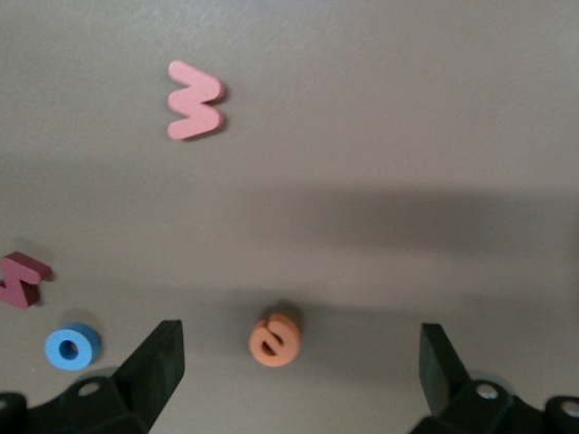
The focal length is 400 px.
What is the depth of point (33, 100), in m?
0.195
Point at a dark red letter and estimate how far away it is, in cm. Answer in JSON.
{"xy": [22, 281], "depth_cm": 20.3}
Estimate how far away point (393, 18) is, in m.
0.186
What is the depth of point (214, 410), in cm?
22.7
